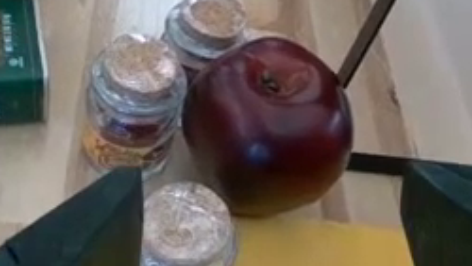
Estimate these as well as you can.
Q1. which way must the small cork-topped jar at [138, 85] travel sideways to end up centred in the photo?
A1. Right.

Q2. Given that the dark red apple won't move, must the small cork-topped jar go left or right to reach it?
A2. Right.

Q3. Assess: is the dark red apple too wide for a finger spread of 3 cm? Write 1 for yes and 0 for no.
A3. 1

